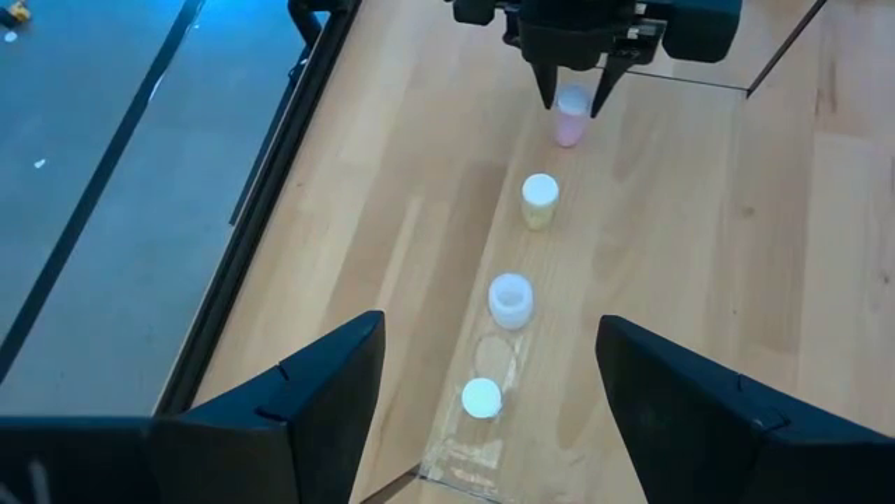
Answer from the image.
Using camera axes x right, y down, z forward, what displacement in m would take the gripper's fingertips to the pink bottle?
=> (0.090, -0.148, 0.261)
